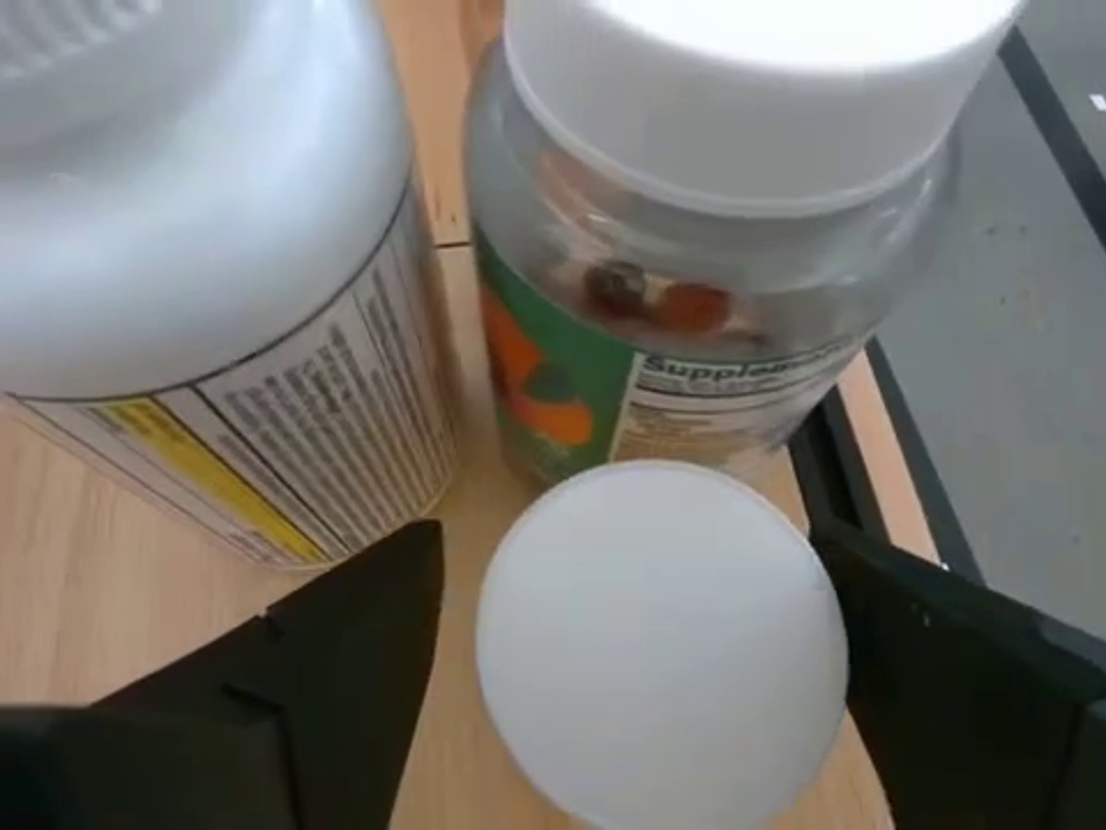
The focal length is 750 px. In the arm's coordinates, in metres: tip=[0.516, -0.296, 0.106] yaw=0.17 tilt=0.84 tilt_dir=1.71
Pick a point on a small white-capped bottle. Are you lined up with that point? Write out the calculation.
Small white-capped bottle: pixel (664, 635)
Going straight down, the gripper lands at: (639, 545)
Error right in the picture ≈ 0.000 m
Error up in the picture ≈ -0.016 m
Picture right, in the arm's axes = (cos(yaw), sin(yaw)) = (cos(0.17), sin(0.17)) = (0.986, 0.169)
Picture up, in the arm's axes = (-sin(yaw), cos(yaw)) = (-0.169, 0.986)
Move = error right * picture right + error up * picture up = 0.000 * (0.986, 0.169) + (-0.016) * (-0.169, 0.986) = (0.003, -0.016) m
Goal = tip + move = (0.516, -0.296) + (0.003, -0.016) = (0.519, -0.312) m
Length of the move = sqrt(0.003^2 + (-0.016)^2) = 0.016 m
Lined up (within 0.02 m)? 0.016 < 0.02, so yes
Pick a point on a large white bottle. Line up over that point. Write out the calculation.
Large white bottle: pixel (178, 275)
Going straight down, the gripper lands at: (639, 545)
Error right in the picture ≈ -0.049 m
Error up in the picture ≈ 0.010 m
Picture right, in the arm's axes = (cos(yaw), sin(yaw)) = (cos(0.17), sin(0.17)) = (0.986, 0.169)
Picture up, in the arm's axes = (-sin(yaw), cos(yaw)) = (-0.169, 0.986)
Move = error right * picture right + error up * picture up = -0.049 * (0.986, 0.169) + 0.010 * (-0.169, 0.986) = (-0.050, 0.002) m
Goal = tip + move = (0.516, -0.296) + (-0.050, 0.002) = (0.466, -0.294) m
Length of the move = sqrt((-0.050)^2 + 0.002^2) = 0.050 m
Lined up before the move (within 0.02 m)? 0.050 >= 0.02, so no
